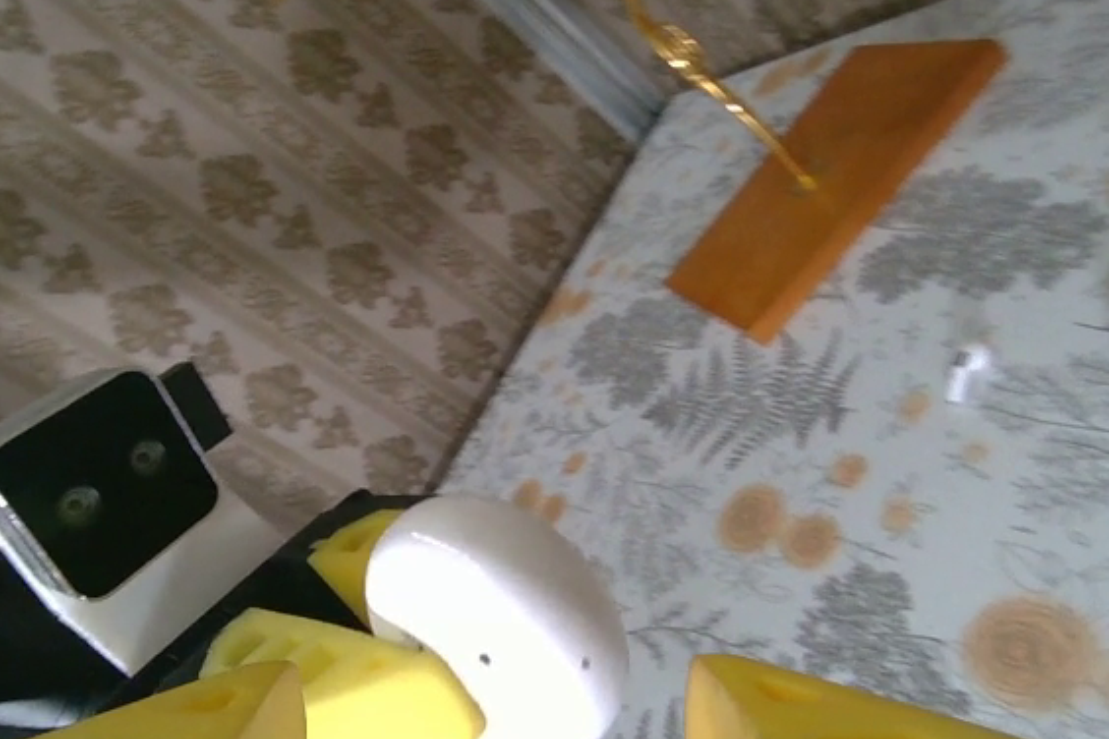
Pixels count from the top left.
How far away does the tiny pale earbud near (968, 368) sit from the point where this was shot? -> The depth is 34.6 centimeters.
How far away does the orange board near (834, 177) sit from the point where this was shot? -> The depth is 48.0 centimeters.
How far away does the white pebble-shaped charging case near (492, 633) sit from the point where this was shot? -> The depth is 11.4 centimeters.
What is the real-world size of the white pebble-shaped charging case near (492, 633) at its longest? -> Estimated 4.6 centimeters.
